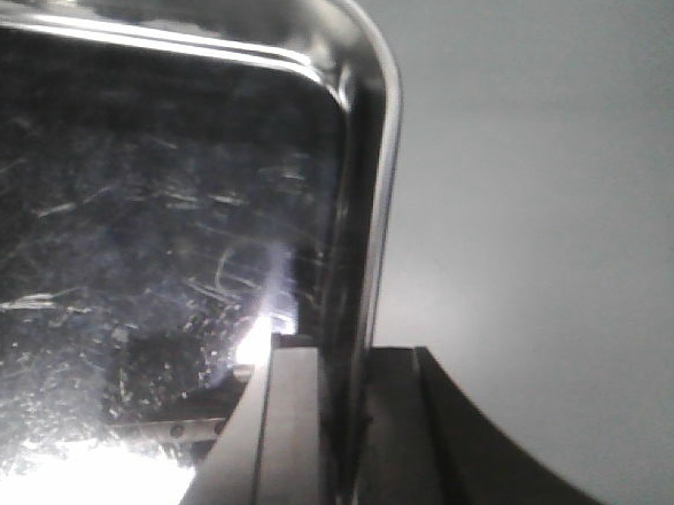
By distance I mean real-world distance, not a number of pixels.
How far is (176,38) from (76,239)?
6.4 cm

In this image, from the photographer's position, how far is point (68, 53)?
0.534ft

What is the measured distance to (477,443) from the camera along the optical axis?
0.083 meters

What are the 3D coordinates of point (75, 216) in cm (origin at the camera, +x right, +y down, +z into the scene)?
(-7.3, -1.0, 15.9)

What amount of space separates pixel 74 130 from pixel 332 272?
0.279 feet

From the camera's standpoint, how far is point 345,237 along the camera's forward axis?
0.505ft

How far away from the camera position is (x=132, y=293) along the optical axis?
15.9 centimetres

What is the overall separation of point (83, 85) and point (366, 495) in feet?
0.454

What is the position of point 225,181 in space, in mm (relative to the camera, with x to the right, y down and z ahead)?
(-32, -21, 165)

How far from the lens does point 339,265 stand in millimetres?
153

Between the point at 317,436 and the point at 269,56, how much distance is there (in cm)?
11.6

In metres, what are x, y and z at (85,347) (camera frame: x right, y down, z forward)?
(-0.068, 0.025, 0.154)

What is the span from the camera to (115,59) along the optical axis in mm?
164

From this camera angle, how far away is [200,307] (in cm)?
16.0

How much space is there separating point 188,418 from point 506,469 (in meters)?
0.097

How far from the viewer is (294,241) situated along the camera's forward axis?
0.159 meters

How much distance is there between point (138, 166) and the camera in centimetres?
16.3
